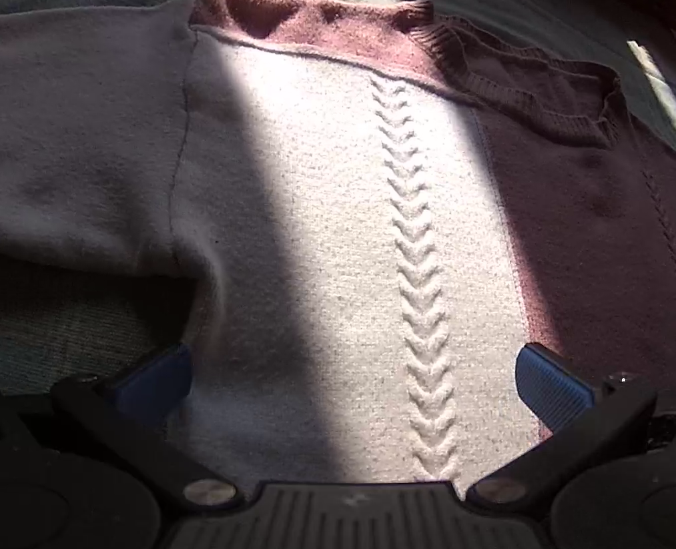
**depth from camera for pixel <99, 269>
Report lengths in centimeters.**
16

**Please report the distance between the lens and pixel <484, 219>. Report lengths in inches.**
9

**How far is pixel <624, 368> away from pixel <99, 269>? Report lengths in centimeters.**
26

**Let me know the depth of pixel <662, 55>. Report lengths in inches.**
21

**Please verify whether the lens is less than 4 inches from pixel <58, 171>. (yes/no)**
No.

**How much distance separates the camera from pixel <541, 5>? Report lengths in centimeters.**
41

